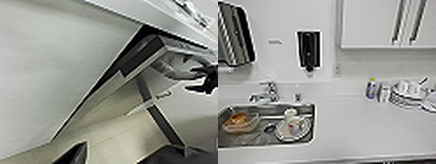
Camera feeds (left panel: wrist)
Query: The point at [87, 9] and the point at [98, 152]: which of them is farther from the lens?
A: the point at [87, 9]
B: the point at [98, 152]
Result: B
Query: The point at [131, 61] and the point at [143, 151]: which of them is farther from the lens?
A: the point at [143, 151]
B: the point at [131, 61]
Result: A
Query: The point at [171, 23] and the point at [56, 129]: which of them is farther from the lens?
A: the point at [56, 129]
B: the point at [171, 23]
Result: A
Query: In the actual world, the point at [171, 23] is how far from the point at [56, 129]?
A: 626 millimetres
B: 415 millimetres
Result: A
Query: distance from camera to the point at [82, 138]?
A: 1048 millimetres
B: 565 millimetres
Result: A
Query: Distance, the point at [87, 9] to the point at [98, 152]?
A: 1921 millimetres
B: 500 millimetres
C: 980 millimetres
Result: C
